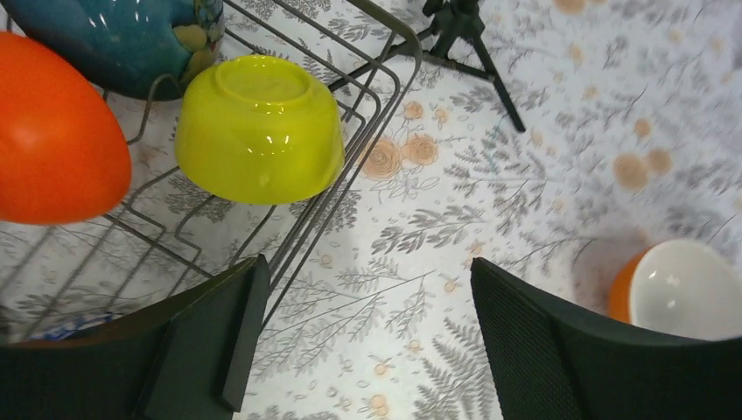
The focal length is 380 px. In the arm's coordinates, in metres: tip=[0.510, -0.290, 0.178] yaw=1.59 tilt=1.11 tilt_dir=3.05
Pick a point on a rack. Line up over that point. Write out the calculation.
Rack: at (171, 264)
Spot straight below the gripper: (326, 281)
Offset right in the picture ≈ -0.118 m
Offset up in the picture ≈ 0.011 m
Picture right, in the arm's axes = (cos(yaw), sin(yaw)) = (cos(1.59), sin(1.59)) = (-0.019, 1.000)
Picture up, in the arm's axes = (-sin(yaw), cos(yaw)) = (-1.000, -0.019)
Move = offset right × picture right + offset up × picture up = -0.118 × (-0.019, 1.000) + 0.011 × (-1.000, -0.019) = (-0.009, -0.118) m
Target = tip + move = (0.510, -0.290) + (-0.009, -0.118) = (0.501, -0.408) m
Length of the move = √((-0.009)² + (-0.118)²) = 0.118 m
Lined up before moving (within 0.02 m)? 0.118 ≥ 0.02, so no
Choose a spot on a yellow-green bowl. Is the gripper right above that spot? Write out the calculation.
Yellow-green bowl: at (258, 137)
Spot straight below the gripper: (326, 281)
Offset right in the picture ≈ -0.051 m
Offset up in the picture ≈ 0.073 m
Picture right, in the arm's axes = (cos(yaw), sin(yaw)) = (cos(1.59), sin(1.59)) = (-0.019, 1.000)
Picture up, in the arm's axes = (-sin(yaw), cos(yaw)) = (-1.000, -0.019)
Move = offset right × picture right + offset up × picture up = -0.051 × (-0.019, 1.000) + 0.073 × (-1.000, -0.019) = (-0.072, -0.052) m
Target = tip + move = (0.510, -0.290) + (-0.072, -0.052) = (0.438, -0.342) m
Length of the move = √((-0.072)² + (-0.052)²) = 0.089 m
Lined up (within 0.02 m)? 0.089 ≥ 0.02, so no
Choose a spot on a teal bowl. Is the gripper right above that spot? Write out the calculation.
Teal bowl: at (129, 41)
Spot straight below the gripper: (326, 281)
Offset right in the picture ≈ -0.121 m
Offset up in the picture ≈ 0.121 m
Picture right, in the arm's axes = (cos(yaw), sin(yaw)) = (cos(1.59), sin(1.59)) = (-0.019, 1.000)
Picture up, in the arm's axes = (-sin(yaw), cos(yaw)) = (-1.000, -0.019)
Move = offset right × picture right + offset up × picture up = -0.121 × (-0.019, 1.000) + 0.121 × (-1.000, -0.019) = (-0.119, -0.123) m
Target = tip + move = (0.510, -0.290) + (-0.119, -0.123) = (0.391, -0.413) m
Length of the move = √((-0.119)² + (-0.123)²) = 0.171 m
Lined up (within 0.02 m)? 0.171 ≥ 0.02, so no
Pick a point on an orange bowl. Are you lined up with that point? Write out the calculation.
Orange bowl: at (66, 161)
Spot straight below the gripper: (326, 281)
Offset right in the picture ≈ -0.146 m
Offset up in the picture ≈ 0.054 m
Picture right, in the arm's axes = (cos(yaw), sin(yaw)) = (cos(1.59), sin(1.59)) = (-0.019, 1.000)
Picture up, in the arm's axes = (-sin(yaw), cos(yaw)) = (-1.000, -0.019)
Move = offset right × picture right + offset up × picture up = -0.146 × (-0.019, 1.000) + 0.054 × (-1.000, -0.019) = (-0.051, -0.147) m
Target = tip + move = (0.510, -0.290) + (-0.051, -0.147) = (0.459, -0.437) m
Length of the move = √((-0.051)² + (-0.147)²) = 0.156 m
Lined up (within 0.02 m)? 0.156 ≥ 0.02, so no
